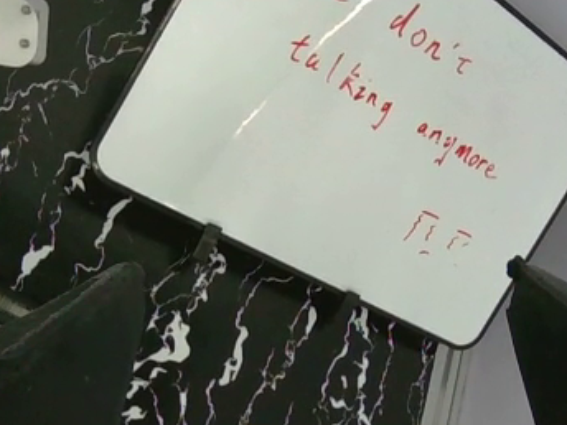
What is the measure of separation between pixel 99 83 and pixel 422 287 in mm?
345

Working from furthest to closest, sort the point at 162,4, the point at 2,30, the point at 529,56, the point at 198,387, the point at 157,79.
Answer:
the point at 162,4 → the point at 529,56 → the point at 198,387 → the point at 157,79 → the point at 2,30

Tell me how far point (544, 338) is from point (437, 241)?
19.10 inches

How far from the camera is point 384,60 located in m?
0.53

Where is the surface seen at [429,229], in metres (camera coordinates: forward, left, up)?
(0.593, -0.136, -0.016)

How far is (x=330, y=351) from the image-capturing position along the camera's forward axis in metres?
0.60

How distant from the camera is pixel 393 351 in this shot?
2.071 feet

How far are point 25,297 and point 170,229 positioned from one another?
127mm

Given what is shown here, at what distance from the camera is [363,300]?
594mm

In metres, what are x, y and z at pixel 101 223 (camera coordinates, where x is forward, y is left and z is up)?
(0.525, 0.144, -0.008)

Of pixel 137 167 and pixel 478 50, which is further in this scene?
pixel 478 50

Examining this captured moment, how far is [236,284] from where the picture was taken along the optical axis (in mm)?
569

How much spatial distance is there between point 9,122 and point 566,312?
48.6 cm

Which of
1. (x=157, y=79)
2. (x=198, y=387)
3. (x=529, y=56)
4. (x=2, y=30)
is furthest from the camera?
(x=529, y=56)

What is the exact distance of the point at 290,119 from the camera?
1.728ft

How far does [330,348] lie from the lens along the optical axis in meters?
0.60

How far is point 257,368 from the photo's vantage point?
0.56 meters

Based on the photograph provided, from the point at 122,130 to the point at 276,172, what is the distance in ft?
0.41

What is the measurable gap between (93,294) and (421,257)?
0.50 metres

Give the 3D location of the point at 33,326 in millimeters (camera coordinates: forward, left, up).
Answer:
(108, 40, -19)

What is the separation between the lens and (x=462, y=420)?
2.194 feet

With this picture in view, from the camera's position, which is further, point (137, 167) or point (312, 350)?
point (312, 350)

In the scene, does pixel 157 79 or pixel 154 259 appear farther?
pixel 154 259
